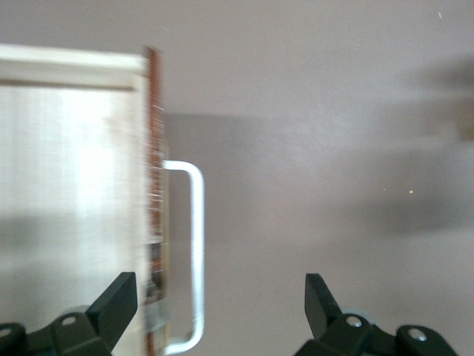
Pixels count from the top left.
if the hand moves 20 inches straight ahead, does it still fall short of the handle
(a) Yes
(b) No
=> b
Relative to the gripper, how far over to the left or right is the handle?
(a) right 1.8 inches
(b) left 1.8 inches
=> b
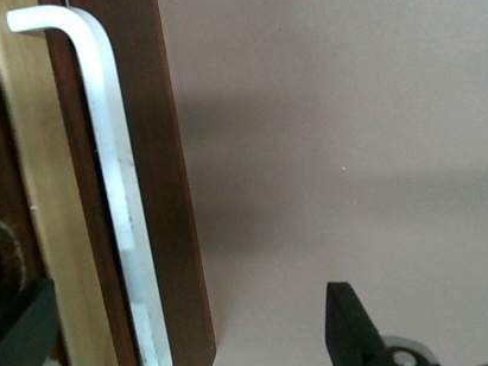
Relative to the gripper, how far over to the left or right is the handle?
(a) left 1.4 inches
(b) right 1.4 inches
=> a
